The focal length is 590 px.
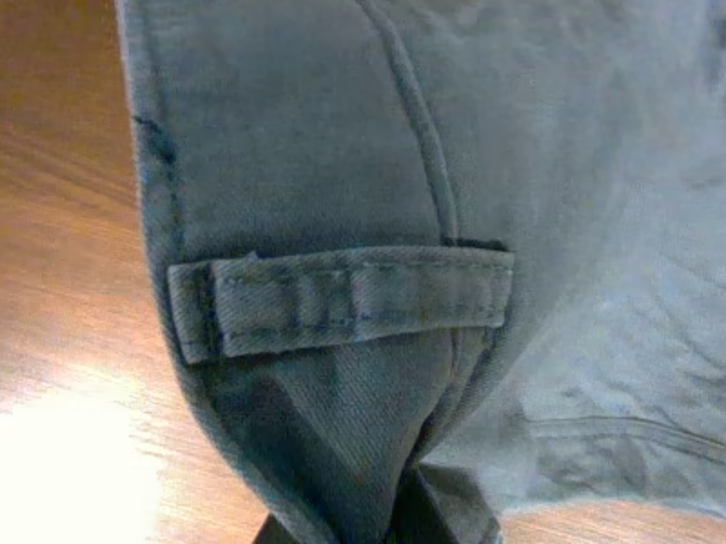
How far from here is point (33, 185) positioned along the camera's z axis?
37.7 centimetres

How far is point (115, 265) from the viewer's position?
371mm

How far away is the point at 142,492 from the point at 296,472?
1.143ft

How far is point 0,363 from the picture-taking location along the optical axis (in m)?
0.386

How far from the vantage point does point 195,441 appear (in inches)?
14.56

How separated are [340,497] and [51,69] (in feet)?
1.271

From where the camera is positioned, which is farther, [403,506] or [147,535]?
[147,535]

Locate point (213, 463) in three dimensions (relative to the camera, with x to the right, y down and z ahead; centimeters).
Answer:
(-9.4, 12.0, 36.9)

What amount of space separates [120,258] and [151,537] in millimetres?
181

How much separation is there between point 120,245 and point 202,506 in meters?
0.173

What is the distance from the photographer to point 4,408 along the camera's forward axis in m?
0.388

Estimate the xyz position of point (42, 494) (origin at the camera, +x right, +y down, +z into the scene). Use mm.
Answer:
(-213, 148, 387)

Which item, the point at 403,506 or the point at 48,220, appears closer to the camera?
the point at 403,506

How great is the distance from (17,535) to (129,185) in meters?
0.248

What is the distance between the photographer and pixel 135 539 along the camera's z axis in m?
0.379

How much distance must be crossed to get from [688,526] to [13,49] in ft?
1.642

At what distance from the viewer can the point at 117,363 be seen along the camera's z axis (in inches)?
14.74

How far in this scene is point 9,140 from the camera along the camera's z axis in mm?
378

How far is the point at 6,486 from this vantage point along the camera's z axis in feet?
1.281

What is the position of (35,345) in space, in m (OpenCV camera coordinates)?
(-0.214, 0.048, 0.382)
